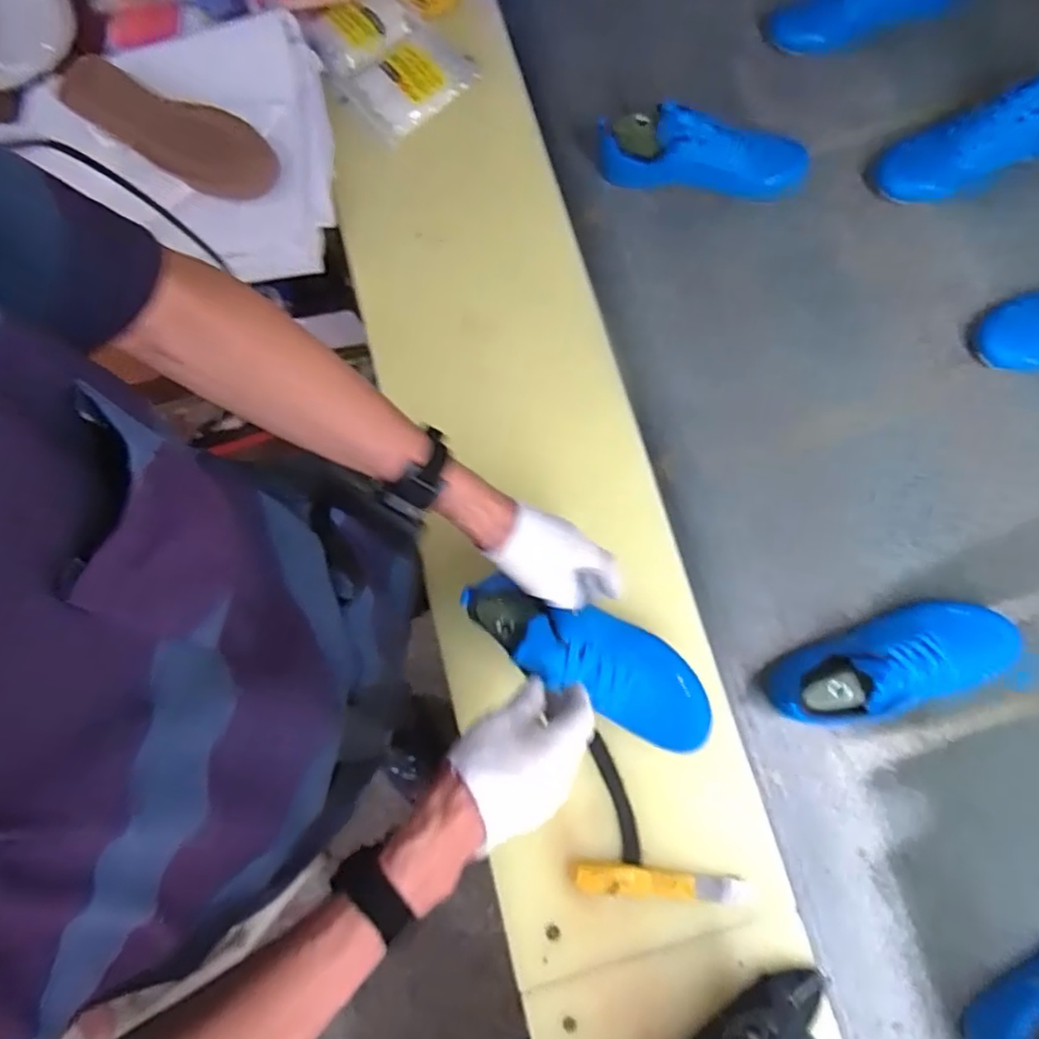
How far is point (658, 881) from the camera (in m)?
0.591
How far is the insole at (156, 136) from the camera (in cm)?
75.0
